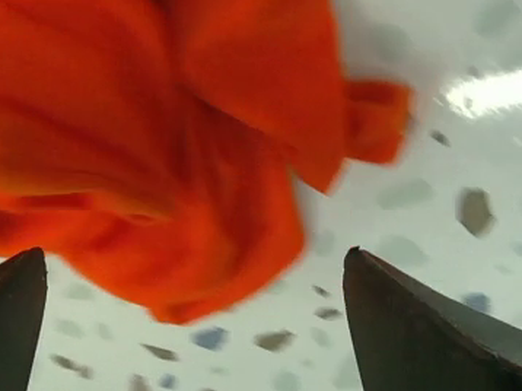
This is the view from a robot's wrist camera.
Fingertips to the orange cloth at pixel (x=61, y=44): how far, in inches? 3.1 in
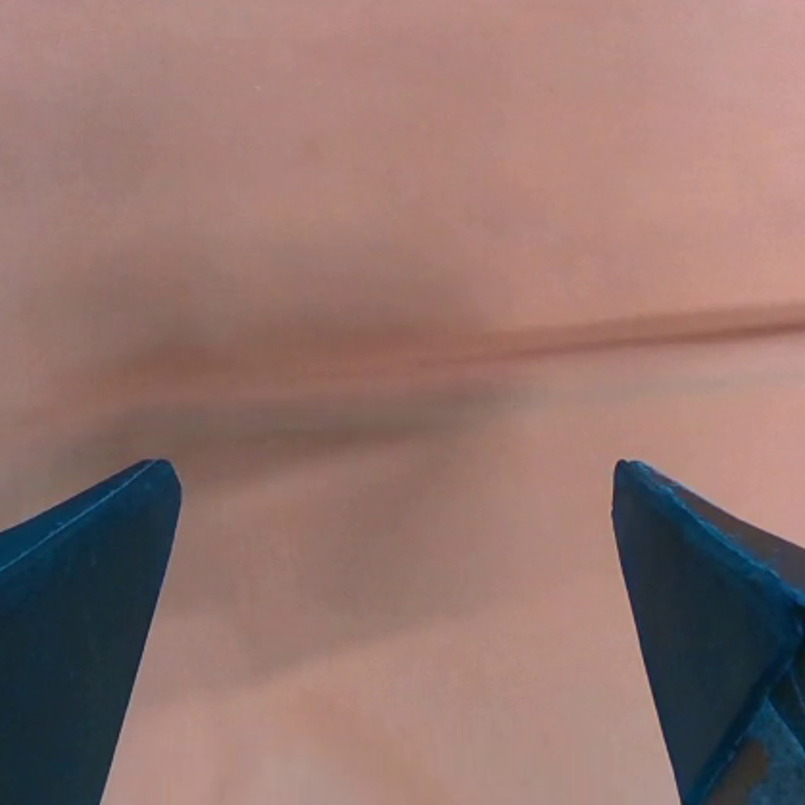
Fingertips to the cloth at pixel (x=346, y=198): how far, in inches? 2.5 in
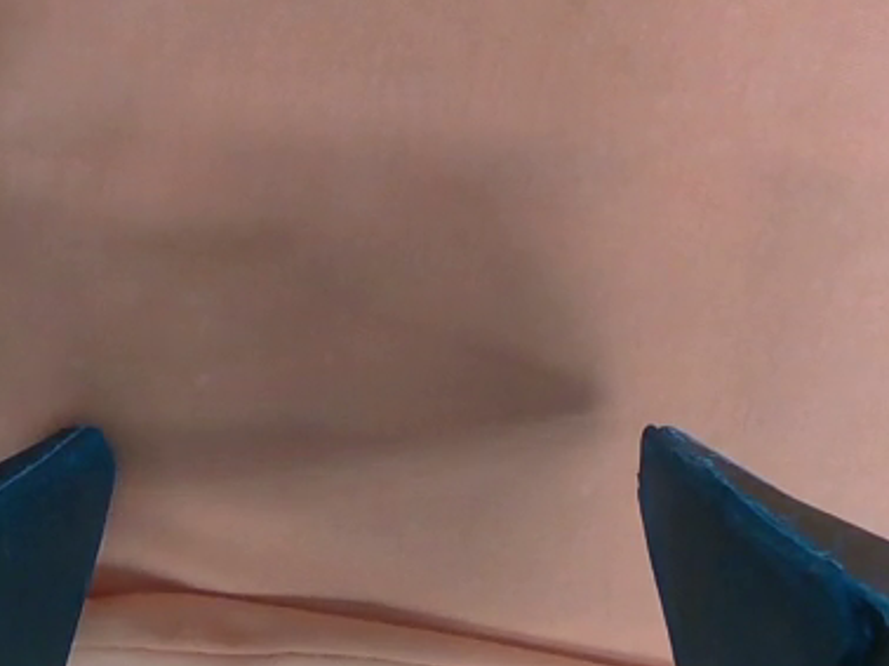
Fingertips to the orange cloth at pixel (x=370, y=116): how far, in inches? 2.1 in
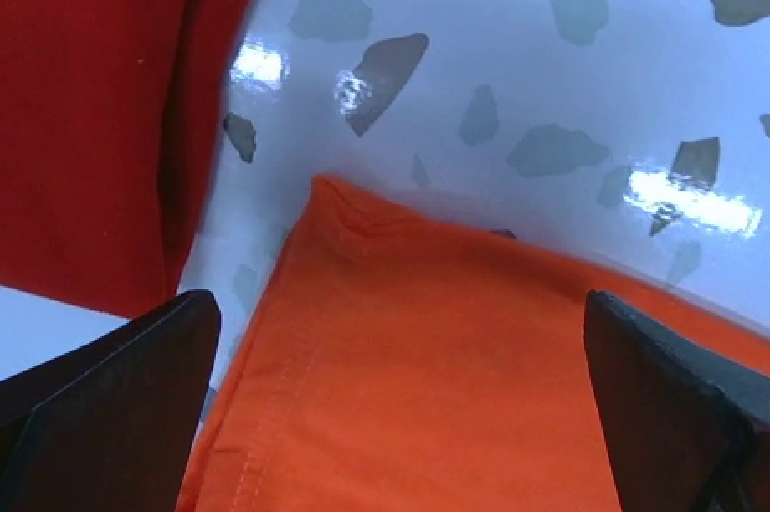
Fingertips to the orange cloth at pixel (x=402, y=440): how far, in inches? 2.6 in
